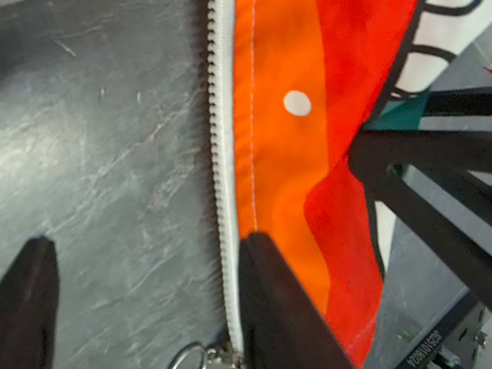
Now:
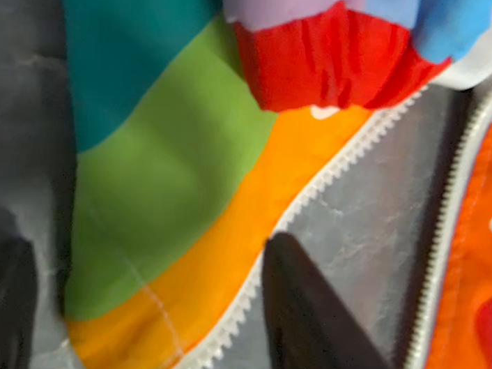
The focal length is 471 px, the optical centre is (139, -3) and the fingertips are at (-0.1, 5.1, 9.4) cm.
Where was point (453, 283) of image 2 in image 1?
[247, 195]
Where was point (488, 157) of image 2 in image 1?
[251, 20]
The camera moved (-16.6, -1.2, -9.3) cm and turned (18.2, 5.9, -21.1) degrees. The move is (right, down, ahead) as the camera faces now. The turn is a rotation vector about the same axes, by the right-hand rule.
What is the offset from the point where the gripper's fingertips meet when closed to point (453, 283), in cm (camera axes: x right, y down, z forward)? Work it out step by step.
In image 1: (247, 195)
Lens distortion: small
Without the rotation = (247, 195) rotated by (-18.2, -5.9, 21.1) degrees = (90, 424)
Disparity in x = 90 - 453 = -363 px
Pixels from centre = 90 - 139 = -49 px
Depth = (focal length · move right - pixels from centre · move ahead) / disparity = (471 · (-16.6) - (-49) · (-9.3)) / (-363) = (-7818.6 - 455.7) / (-363) = -8274.3 / (-363) = 22.8 cm
Right of the camera ≈ 15.2 cm
Down from the camera ≈ 13.0 cm
Offset = (right, down, depth) - fingertips = (15.2, 13.0, 22.8) - (-0.1, 5.1, 9.4) = (15.3, 7.9, 13.4) cm
If I closed now, would that point be between the fingertips? no
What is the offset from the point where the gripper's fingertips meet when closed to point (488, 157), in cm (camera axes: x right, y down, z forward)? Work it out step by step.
In image 1: (251, 20)
Lens distortion: small
Without the rotation = (251, 20) rotated by (-18.2, -5.9, 21.1) degrees = (163, 206)
Disparity in x = 163 - 488 = -325 px
Pixels from centre = 163 - 139 = 24 px
Depth = (focal length · move right - pixels from centre · move ahead) / disparity = (471 · (-16.6) - 24 · (-9.3)) / (-325) = (-7818.6 - (-223.2)) / (-325) = -7595.4 / (-325) = 23.4 cm
Right of the camera ≈ 17.3 cm
Down from the camera ≈ 7.5 cm
Offset = (right, down, depth) - fingertips = (17.3, 7.5, 23.4) - (-0.1, 5.1, 9.4) = (17.4, 2.4, 14.0) cm
If I closed now, would that point be between the fingertips? no
